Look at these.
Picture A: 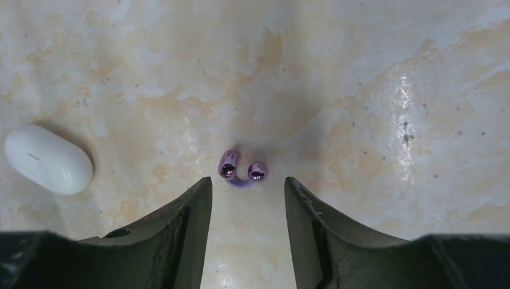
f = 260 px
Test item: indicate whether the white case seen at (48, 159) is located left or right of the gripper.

Left.

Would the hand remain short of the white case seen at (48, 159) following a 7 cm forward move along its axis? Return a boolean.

False

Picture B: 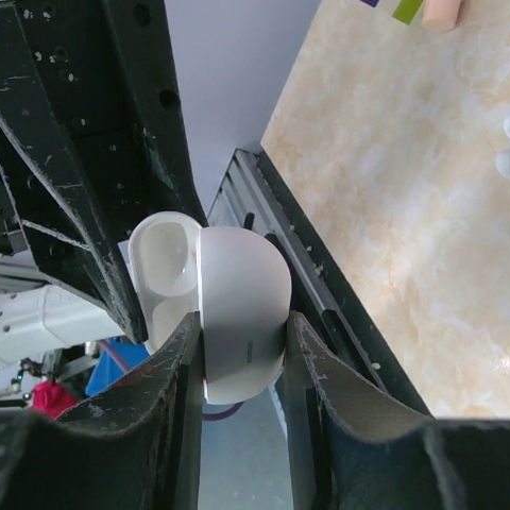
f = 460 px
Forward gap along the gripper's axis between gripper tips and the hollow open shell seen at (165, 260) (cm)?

0.6 cm.

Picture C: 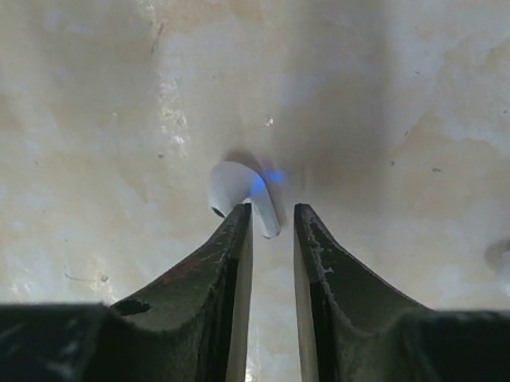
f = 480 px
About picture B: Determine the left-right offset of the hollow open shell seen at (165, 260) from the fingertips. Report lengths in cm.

Left by 2.4 cm.

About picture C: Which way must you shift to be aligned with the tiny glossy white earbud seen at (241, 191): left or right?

Left.

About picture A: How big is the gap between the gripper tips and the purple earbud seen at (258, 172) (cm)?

1.0 cm.

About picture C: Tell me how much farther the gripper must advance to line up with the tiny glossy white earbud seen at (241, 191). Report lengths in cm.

1.1 cm.

